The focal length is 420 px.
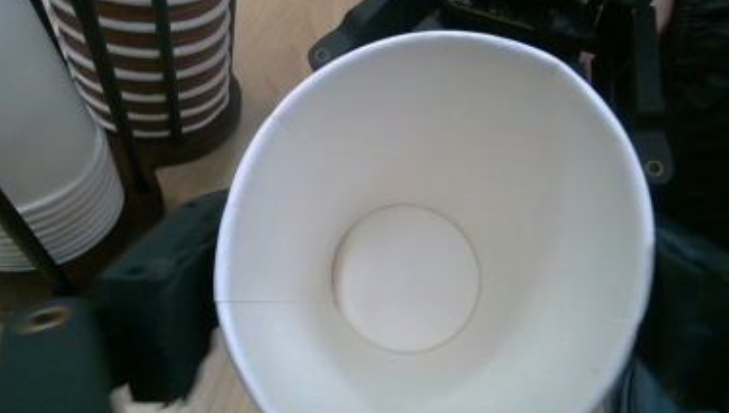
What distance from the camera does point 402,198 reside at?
0.11 m

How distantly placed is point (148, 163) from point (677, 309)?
25.0 centimetres

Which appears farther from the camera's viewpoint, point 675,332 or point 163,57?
point 163,57

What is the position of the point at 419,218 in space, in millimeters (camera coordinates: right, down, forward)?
(15, 3, 111)

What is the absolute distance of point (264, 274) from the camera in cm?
8.5

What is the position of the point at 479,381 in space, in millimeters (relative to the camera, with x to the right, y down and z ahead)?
(24, 36, 86)

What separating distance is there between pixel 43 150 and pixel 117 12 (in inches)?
2.81

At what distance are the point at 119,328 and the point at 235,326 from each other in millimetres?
18

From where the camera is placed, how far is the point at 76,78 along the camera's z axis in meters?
0.22

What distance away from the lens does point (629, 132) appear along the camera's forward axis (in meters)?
0.12

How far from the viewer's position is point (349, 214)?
0.11 meters

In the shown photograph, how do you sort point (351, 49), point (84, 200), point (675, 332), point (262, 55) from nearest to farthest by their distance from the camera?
point (675, 332) < point (351, 49) < point (84, 200) < point (262, 55)

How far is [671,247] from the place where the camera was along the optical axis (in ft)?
0.23

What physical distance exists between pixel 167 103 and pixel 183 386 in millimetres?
192

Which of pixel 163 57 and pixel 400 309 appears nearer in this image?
pixel 400 309

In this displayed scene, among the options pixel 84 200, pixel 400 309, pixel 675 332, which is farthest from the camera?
pixel 84 200

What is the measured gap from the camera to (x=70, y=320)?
6.0 cm

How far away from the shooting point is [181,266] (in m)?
0.07

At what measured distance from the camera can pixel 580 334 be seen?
0.07 m

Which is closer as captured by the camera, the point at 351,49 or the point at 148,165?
the point at 351,49

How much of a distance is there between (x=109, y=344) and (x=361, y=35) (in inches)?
4.37

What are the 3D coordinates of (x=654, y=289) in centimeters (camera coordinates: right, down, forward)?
(4.8, 1.4, 7.0)
